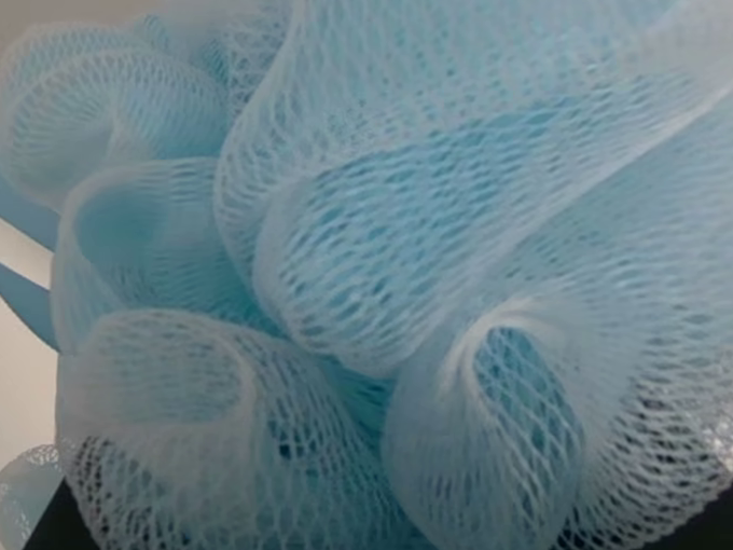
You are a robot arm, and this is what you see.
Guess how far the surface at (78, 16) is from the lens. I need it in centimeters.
18.3 cm
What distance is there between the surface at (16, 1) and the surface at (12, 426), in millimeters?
140 mm
